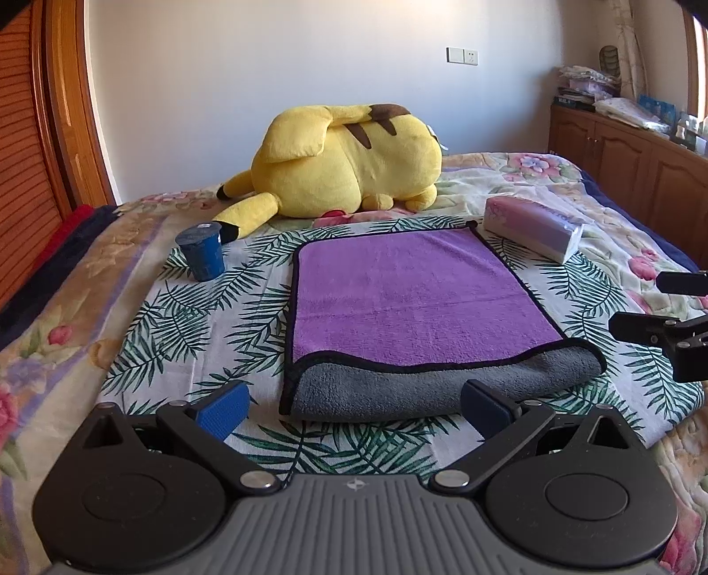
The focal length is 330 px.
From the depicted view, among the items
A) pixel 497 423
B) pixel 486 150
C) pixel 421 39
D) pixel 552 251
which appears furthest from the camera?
pixel 486 150

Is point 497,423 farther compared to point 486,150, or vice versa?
point 486,150

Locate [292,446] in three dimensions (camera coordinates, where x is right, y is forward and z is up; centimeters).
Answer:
(-5.0, 23.5, -10.7)

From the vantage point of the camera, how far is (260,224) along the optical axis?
0.559m

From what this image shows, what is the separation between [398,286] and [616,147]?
150.8 centimetres

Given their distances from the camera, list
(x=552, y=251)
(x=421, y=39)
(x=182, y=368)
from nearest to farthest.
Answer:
(x=182, y=368), (x=552, y=251), (x=421, y=39)

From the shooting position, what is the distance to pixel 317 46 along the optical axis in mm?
1171

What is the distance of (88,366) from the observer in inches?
12.38

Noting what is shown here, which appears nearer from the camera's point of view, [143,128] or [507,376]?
[507,376]

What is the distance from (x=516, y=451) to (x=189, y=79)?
1.779 m

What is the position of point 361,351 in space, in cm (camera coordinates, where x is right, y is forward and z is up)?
(0.4, 31.0, -4.2)

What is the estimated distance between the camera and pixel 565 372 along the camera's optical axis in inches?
9.73

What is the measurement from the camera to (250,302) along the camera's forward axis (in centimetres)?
38.7

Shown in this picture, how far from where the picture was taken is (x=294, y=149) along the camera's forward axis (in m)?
0.521

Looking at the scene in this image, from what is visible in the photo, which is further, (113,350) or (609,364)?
(113,350)

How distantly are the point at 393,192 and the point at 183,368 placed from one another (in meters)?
0.505

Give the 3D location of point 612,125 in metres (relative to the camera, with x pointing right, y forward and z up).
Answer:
(1.194, 1.011, 0.849)

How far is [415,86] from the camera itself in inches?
53.00

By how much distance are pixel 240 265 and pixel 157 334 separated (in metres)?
0.165

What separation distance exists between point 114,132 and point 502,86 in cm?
207.6

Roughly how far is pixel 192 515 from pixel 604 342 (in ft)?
1.314

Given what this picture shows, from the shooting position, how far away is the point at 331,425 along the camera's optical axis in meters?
0.250

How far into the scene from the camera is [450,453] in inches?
8.75
